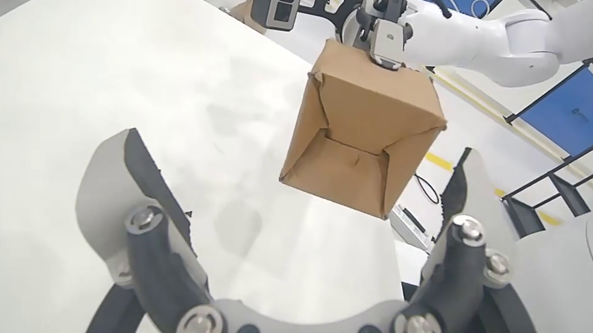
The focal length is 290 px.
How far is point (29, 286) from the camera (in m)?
0.199
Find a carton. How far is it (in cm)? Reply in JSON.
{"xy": [366, 114], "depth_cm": 16.5}
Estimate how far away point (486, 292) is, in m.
0.075
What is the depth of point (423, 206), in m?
1.672
